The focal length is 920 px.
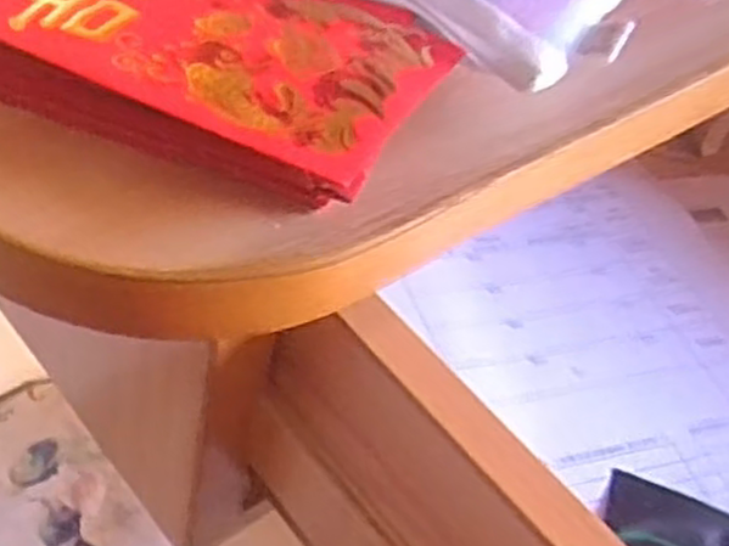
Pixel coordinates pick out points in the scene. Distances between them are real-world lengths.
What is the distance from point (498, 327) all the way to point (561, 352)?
0.030m

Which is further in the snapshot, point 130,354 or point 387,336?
point 130,354

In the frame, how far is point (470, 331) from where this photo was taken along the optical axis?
0.448 meters

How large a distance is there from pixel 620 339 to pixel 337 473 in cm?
20.7

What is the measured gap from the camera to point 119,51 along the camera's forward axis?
0.254 m

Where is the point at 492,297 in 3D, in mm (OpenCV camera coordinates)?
(57, 12, 463)

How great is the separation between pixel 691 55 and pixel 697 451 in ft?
0.572

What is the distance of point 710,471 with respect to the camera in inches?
17.08

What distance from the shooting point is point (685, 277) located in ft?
1.685

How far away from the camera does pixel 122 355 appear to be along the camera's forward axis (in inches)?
15.73

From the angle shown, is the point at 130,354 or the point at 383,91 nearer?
the point at 383,91

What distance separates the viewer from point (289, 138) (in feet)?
0.785

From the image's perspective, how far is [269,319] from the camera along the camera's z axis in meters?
0.257

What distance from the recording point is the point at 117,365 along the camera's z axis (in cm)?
40.0

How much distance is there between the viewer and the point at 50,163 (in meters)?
0.245

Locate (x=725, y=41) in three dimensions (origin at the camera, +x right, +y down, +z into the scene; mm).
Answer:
(129, -85, 377)

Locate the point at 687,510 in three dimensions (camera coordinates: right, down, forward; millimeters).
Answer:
(126, 96, 411)

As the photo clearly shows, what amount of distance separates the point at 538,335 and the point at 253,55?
243mm

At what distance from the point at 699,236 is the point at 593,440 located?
0.522ft

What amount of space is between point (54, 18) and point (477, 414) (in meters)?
0.168
